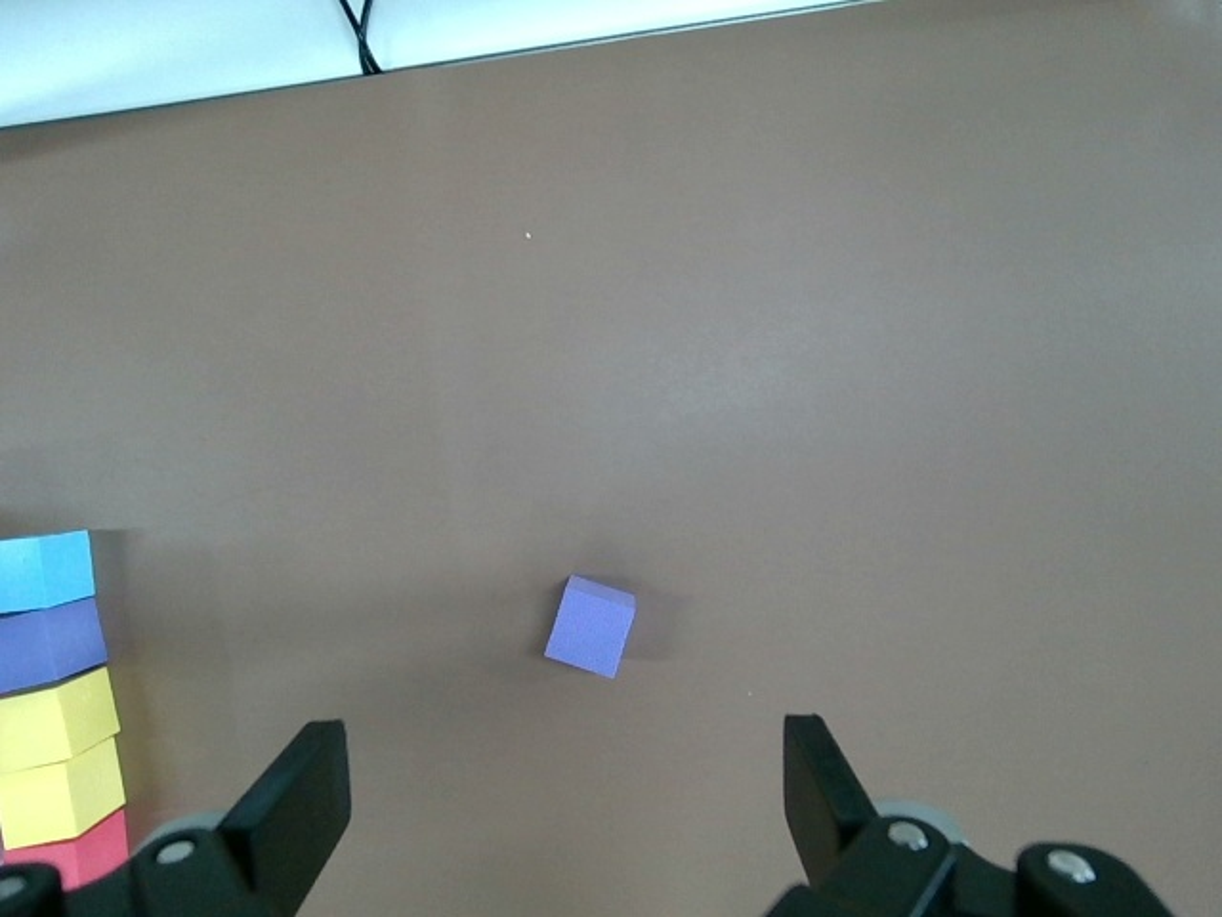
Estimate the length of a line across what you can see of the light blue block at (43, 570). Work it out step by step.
Actual size ≈ 5.8 cm
Endpoints: (40, 537), (48, 606)
Size in pixels = √((48 - 40)² + (606 - 537)²) = 69 px
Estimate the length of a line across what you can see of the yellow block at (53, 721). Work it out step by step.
Actual size ≈ 5.9 cm
Endpoints: (44, 691), (65, 758)
Size in pixels = √((65 - 44)² + (758 - 691)²) = 70 px
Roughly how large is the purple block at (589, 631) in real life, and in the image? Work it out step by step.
Actual size ≈ 6.9 cm
Endpoints: (578, 667), (605, 585)
Size in pixels = √((605 - 578)² + (667 - 585)²) = 86 px
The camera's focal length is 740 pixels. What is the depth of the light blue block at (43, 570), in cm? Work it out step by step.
Distance from the camera = focal length × actual size / size in pixels = 740 × 5.8 / 69 = 62.2 cm
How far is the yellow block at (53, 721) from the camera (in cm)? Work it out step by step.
Distance from the camera = focal length × actual size / size in pixels = 740 × 5.9 / 70 = 62.4 cm
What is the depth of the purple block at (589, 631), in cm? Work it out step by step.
Distance from the camera = focal length × actual size / size in pixels = 740 × 6.9 / 86 = 59.4 cm
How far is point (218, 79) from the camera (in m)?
0.650
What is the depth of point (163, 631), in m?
0.663
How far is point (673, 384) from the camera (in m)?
0.652
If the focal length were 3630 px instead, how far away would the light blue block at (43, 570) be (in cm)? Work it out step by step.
Distance from the camera = focal length × actual size / size in pixels = 3630 × 5.8 / 69 = 305.1 cm
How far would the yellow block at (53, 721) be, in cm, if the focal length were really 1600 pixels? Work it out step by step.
Distance from the camera = focal length × actual size / size in pixels = 1600 × 5.9 / 70 = 134.9 cm
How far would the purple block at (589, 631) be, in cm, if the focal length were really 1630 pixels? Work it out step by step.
Distance from the camera = focal length × actual size / size in pixels = 1630 × 6.9 / 86 = 130.8 cm
